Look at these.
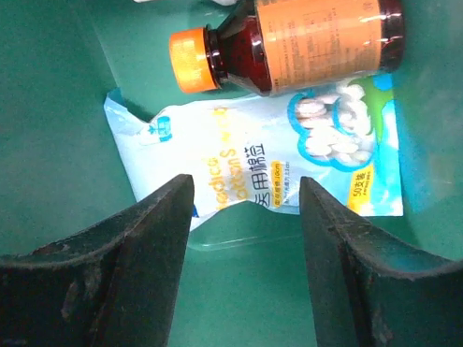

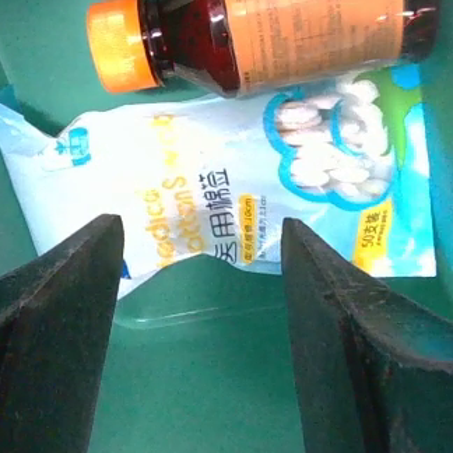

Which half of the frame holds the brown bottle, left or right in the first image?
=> Right
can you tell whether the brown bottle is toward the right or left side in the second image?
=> Right
